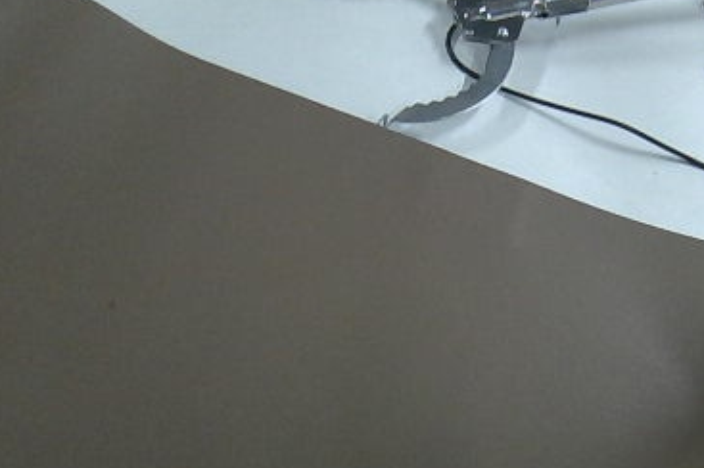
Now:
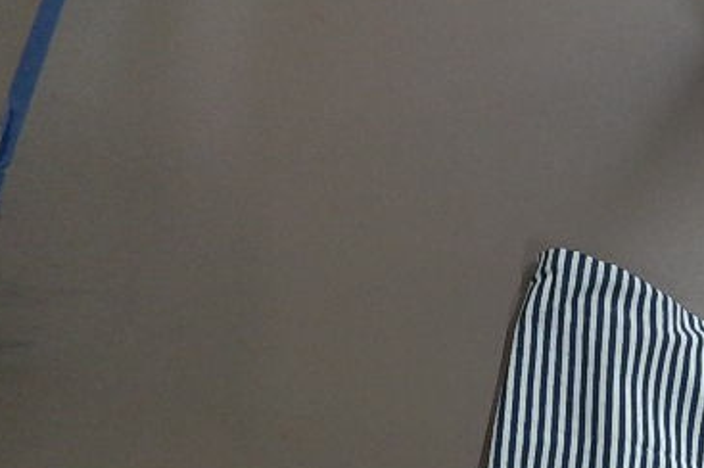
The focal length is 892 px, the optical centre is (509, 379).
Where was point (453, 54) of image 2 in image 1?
[303, 374]
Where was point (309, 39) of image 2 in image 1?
[80, 327]
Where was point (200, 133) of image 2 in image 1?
out of view
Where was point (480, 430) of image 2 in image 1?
out of view
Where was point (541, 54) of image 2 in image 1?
[441, 388]
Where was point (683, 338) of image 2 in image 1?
out of view
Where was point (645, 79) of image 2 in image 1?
[594, 443]
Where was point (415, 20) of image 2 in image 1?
[257, 316]
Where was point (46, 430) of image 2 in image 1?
out of view
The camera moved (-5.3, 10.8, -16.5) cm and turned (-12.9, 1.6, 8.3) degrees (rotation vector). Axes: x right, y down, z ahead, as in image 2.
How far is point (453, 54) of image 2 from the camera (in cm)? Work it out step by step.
In image 1: (303, 374)
Lens distortion: small
Without the rotation = (303, 374) rotated by (12.9, -1.6, -8.3) degrees = (258, 202)
Parallax in x = 258 − 453 = -195 px
Pixels from centre = 258 − 509 = -251 px
Depth = (focal length × move right − pixels from centre × move ahead) / parallax = (892 × (-5.3) − (-251) × (-16.5)) / (-195) = (-4727.6 − 4141.5) / (-195) = -8869.1 / (-195) = 45.5 cm
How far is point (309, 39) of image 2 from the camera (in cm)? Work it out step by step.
In image 1: (80, 327)
Lens distortion: small
Without the rotation = (80, 327) rotated by (12.9, -1.6, -8.3) degrees = (17, 186)
Parallax in x = 17 − 309 = -292 px
Pixels from centre = 17 − 509 = -492 px
Depth = (focal length × move right − pixels from centre × move ahead) / parallax = (892 × (-5.3) − (-492) × (-16.5)) / (-292) = (-4727.6 − 8118) / (-292) = -12845.6 / (-292) = 44.0 cm
